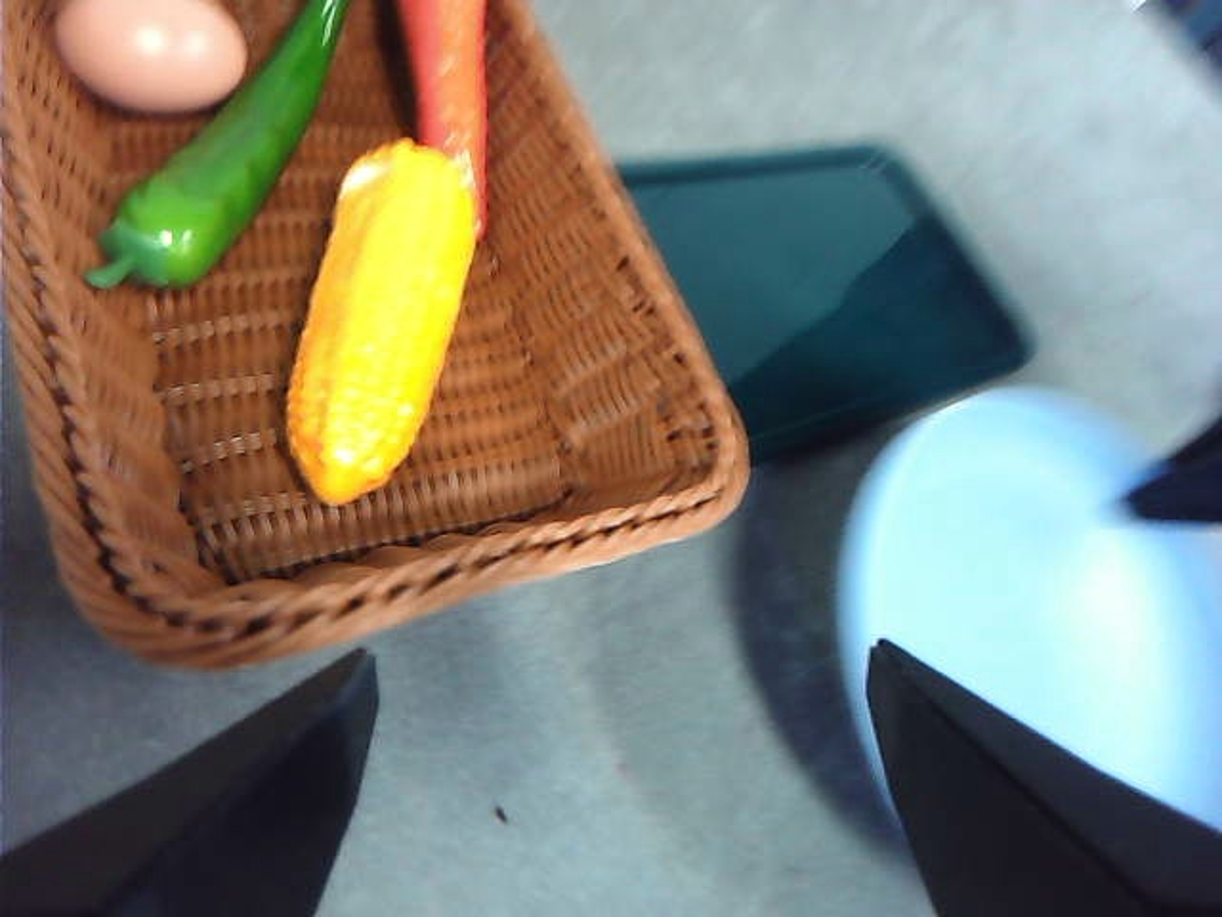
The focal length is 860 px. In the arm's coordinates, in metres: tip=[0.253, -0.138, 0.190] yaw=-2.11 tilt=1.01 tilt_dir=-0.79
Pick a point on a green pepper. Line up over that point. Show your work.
Green pepper: at (218, 163)
Going straight down, the gripper lands at: (421, 873)
Offset right in the picture: about -0.103 m
Offset up in the picture: about 0.198 m
Picture right, in the arm's axes = (cos(yaw), sin(yaw)) = (cos(-2.11), sin(-2.11)) = (-0.513, -0.858)
Picture up, in the arm's axes = (-sin(yaw), cos(yaw)) = (0.858, -0.513)
Move = offset right * picture right + offset up * picture up = -0.103 * (-0.513, -0.858) + 0.198 * (0.858, -0.513) = (0.223, -0.013) m
New position = tip + move = (0.253, -0.138) + (0.223, -0.013) = (0.476, -0.151) m
Distance to move = sqrt(0.223^2 + (-0.013)^2) = 0.223 m
Lined up before the move (within 0.02 m)? 0.223 >= 0.02, so no
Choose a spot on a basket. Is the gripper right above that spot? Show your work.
Basket: at (631, 413)
Going straight down, the gripper lands at: (421, 873)
Offset right in the picture: about 0.046 m
Offset up in the picture: about 0.144 m
Picture right, in the arm's axes = (cos(yaw), sin(yaw)) = (cos(-2.11), sin(-2.11)) = (-0.513, -0.858)
Picture up, in the arm's axes = (-sin(yaw), cos(yaw)) = (0.858, -0.513)
Move = offset right * picture right + offset up * picture up = 0.046 * (-0.513, -0.858) + 0.144 * (0.858, -0.513) = (0.100, -0.113) m
New position = tip + move = (0.253, -0.138) + (0.100, -0.113) = (0.353, -0.251) m
Distance to move = sqrt(0.100^2 + (-0.113)^2) = 0.151 m
Lined up (within 0.02 m)? 0.151 >= 0.02, so no
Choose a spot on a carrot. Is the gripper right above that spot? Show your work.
Carrot: at (449, 85)
Going straight down, the gripper lands at: (421, 873)
Offset right in the picture: about -0.036 m (measured in the arm's xy plane; from this camera angle, the point appears right of the landing spot)
Offset up in the picture: about 0.266 m
Picture right, in the arm's axes = (cos(yaw), sin(yaw)) = (cos(-2.11), sin(-2.11)) = (-0.513, -0.858)
Picture up, in the arm's axes = (-sin(yaw), cos(yaw)) = (0.858, -0.513)
Move = offset right * picture right + offset up * picture up = -0.036 * (-0.513, -0.858) + 0.266 * (0.858, -0.513) = (0.247, -0.106) m
New position = tip + move = (0.253, -0.138) + (0.247, -0.106) = (0.500, -0.244) m
Distance to move = sqrt(0.247^2 + (-0.106)^2) = 0.269 m
Lined up (within 0.02 m)? 0.269 >= 0.02, so no
